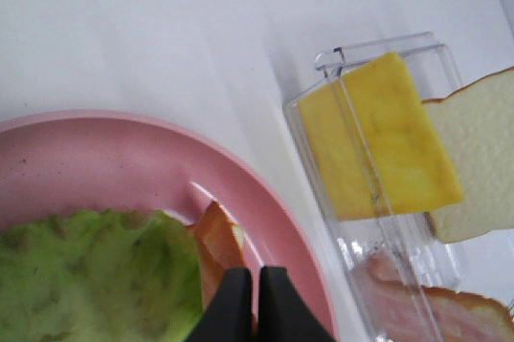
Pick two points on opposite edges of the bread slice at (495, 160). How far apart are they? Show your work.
True span: about 10.3 cm
Endpoints: (492, 74), (498, 228)
Span in pixels = sqrt((498 - 492)^2 + (228 - 74)^2) = 154 px
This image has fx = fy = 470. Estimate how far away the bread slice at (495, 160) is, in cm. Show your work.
Depth = focal length * true span / span in pixels = 470 * 10.3 / 154 = 31.4 cm
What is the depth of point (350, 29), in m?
0.35
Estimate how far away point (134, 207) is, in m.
0.21
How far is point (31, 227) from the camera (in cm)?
16.7
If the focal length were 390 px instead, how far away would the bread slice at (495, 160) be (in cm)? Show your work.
Depth = focal length * true span / span in pixels = 390 * 10.3 / 154 = 26.1 cm
